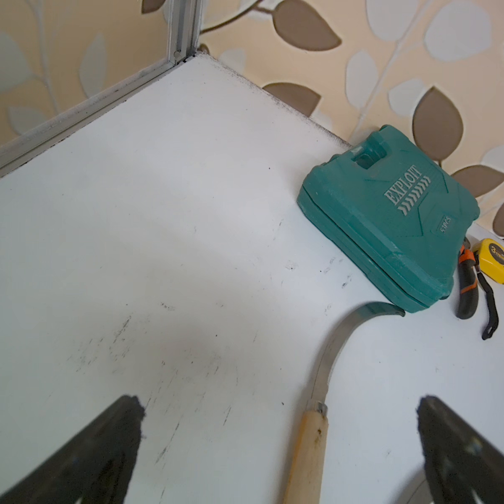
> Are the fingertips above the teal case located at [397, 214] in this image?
No.
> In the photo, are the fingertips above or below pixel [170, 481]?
The fingertips appear above pixel [170, 481] in the photo.
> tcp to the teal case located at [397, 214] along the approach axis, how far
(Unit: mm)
For the fingertips to be even with the teal case located at [397, 214], the arm must advance 244 millimeters.
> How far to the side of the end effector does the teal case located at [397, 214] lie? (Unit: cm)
Laterally, the teal case located at [397, 214] lies away from the gripper tips by 13.5 centimeters right.
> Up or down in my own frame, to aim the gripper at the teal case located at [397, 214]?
For pointing at the teal case located at [397, 214], the required vertical shift in the gripper's own frame is down.
